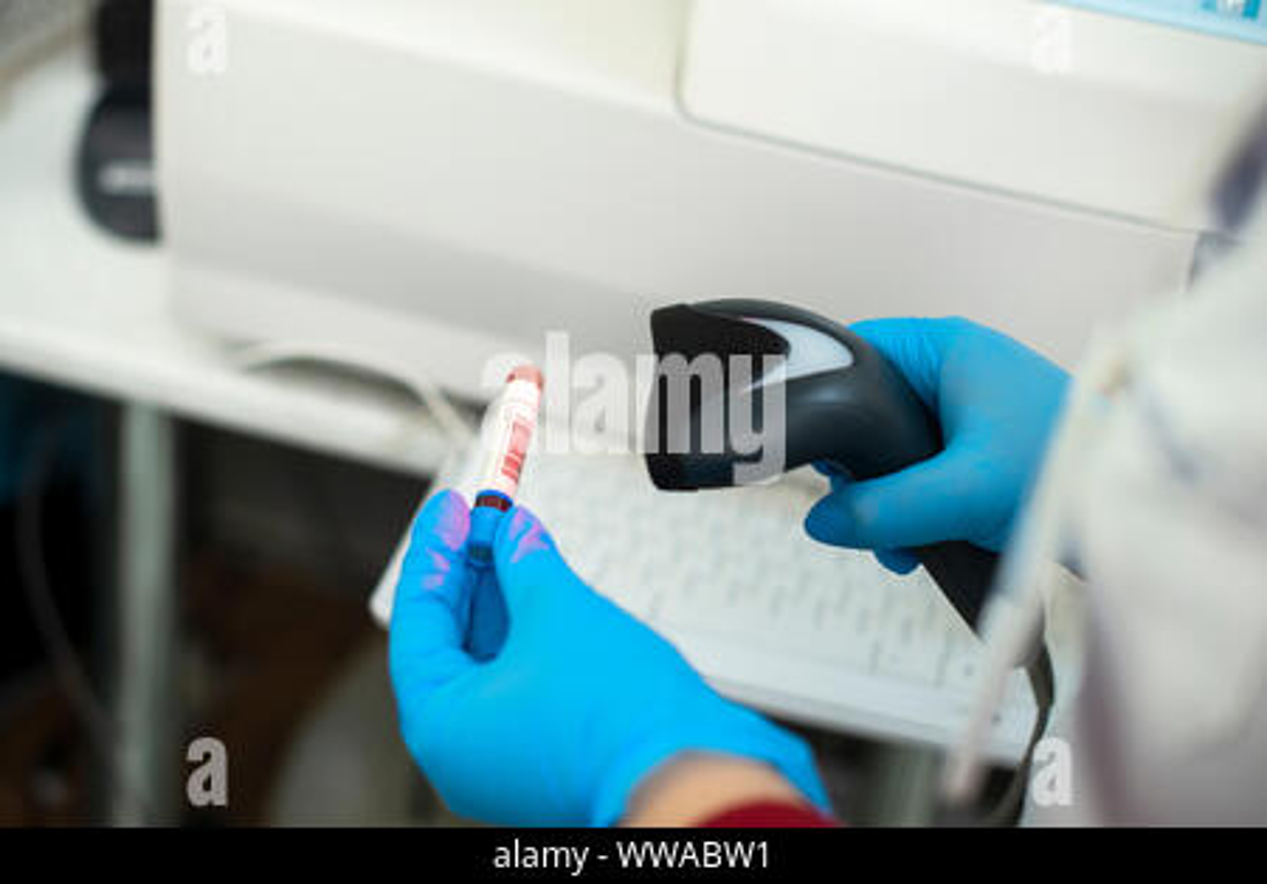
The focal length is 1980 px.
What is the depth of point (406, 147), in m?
0.952
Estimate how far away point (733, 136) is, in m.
0.903
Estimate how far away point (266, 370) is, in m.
1.079
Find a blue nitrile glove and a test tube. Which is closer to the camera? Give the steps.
Blue nitrile glove: at (550, 685), depth ~ 75.4 cm
Test tube: at (502, 457), depth ~ 83.0 cm
Depths: 75.4 < 83.0
Answer: blue nitrile glove
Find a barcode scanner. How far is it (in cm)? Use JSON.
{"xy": [789, 415], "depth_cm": 80.3}
